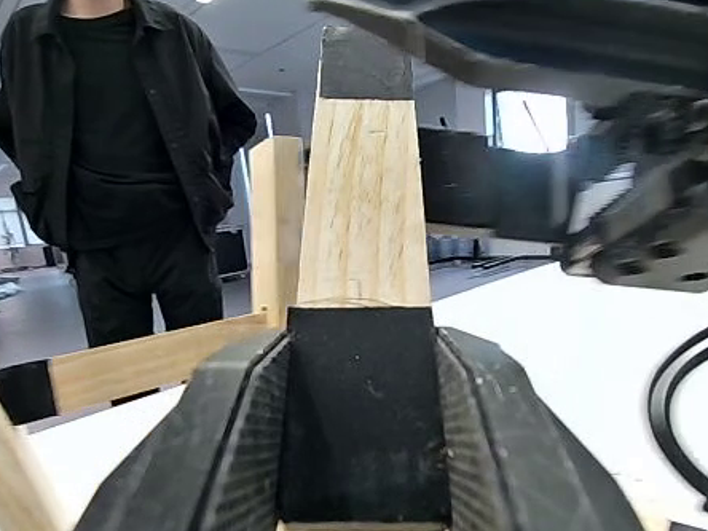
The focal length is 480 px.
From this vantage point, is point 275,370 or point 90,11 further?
point 90,11

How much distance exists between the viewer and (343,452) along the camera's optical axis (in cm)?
7.8

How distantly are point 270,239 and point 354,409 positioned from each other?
187 mm

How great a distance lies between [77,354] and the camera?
0.212 metres

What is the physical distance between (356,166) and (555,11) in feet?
0.160

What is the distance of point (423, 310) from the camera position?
8.8 centimetres

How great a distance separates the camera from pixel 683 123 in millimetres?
93

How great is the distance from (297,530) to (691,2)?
0.109 metres

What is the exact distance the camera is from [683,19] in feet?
0.251

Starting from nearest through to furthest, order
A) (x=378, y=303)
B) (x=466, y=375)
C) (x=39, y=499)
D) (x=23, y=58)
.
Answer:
(x=466, y=375) < (x=378, y=303) < (x=39, y=499) < (x=23, y=58)

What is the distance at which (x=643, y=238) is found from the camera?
0.328ft

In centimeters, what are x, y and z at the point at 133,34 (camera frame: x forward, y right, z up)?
(113.1, -47.6, 49.5)

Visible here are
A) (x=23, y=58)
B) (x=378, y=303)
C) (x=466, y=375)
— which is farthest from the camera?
(x=23, y=58)

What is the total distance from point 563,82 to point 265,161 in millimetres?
209

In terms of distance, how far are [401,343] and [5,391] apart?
0.188 m

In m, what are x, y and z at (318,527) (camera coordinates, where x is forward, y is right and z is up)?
(0.074, -0.006, -0.042)

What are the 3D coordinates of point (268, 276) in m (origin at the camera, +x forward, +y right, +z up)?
(0.259, -0.045, -0.006)

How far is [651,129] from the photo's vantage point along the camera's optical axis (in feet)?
0.334

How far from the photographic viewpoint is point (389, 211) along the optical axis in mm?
103

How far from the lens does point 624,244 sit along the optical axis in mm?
105

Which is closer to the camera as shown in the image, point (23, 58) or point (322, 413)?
point (322, 413)

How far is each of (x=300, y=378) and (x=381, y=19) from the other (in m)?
0.061
